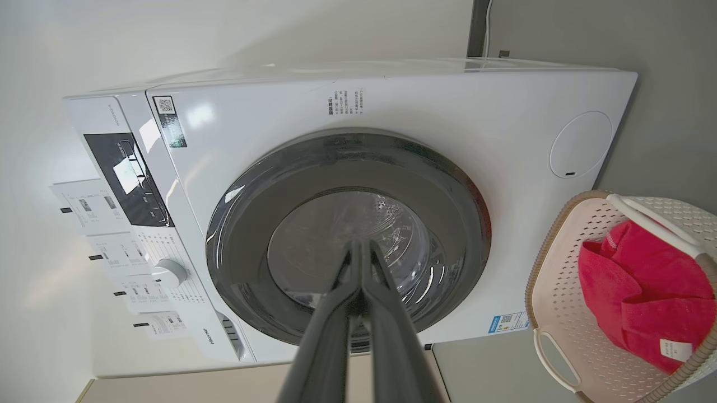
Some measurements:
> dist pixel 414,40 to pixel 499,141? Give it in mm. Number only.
554
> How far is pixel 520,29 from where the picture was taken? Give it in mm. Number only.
654
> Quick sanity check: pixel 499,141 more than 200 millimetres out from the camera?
Yes
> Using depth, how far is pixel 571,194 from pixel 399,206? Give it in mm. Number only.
314
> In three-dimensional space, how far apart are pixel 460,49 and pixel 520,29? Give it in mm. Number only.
191
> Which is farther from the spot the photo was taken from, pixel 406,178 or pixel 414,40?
pixel 414,40
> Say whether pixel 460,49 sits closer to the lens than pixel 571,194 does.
No
